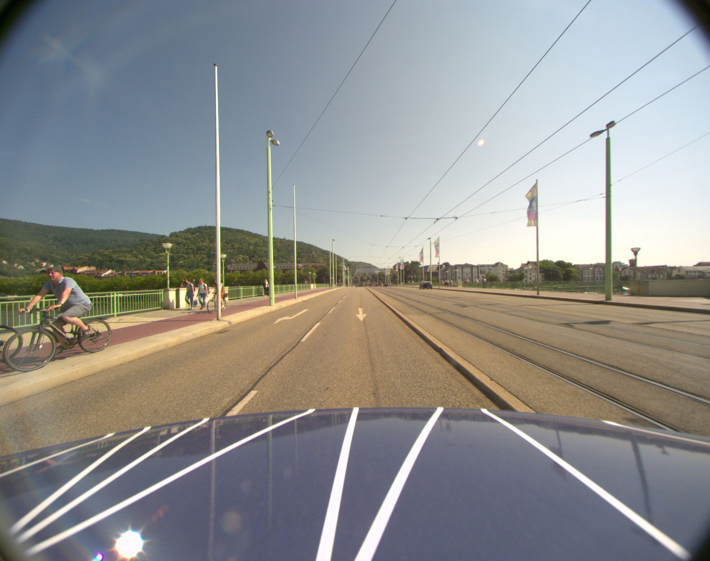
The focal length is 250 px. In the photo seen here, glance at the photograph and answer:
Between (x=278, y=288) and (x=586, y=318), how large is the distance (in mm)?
28175

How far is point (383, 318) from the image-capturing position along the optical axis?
1076 cm

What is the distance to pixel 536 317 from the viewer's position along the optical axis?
9.72m

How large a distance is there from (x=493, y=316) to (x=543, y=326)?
1.95 metres

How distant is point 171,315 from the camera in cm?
1172

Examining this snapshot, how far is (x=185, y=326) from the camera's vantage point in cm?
908

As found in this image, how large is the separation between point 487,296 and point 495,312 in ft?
46.2

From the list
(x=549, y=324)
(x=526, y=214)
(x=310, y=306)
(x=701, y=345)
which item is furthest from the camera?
(x=526, y=214)

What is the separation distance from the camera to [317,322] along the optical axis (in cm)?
1053

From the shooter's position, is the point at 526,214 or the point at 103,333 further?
the point at 526,214

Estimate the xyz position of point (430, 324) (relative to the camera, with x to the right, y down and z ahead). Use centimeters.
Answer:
(253, 142, 852)

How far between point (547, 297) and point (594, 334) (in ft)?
50.7

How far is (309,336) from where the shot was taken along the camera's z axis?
7870 millimetres

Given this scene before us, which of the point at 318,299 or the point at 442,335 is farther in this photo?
the point at 318,299

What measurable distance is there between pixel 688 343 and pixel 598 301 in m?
12.6

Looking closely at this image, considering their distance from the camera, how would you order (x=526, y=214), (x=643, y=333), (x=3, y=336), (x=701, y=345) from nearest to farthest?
(x=3, y=336)
(x=701, y=345)
(x=643, y=333)
(x=526, y=214)

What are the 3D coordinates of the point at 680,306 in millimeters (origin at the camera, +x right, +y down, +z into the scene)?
(15700, 1140, 12086)

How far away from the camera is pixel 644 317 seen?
390 inches

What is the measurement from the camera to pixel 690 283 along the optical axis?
52.1 feet

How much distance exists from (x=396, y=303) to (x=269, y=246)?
876 cm

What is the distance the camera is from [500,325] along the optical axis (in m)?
8.26

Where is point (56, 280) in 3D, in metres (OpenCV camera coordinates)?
(-5.54, -0.05, 4.61)
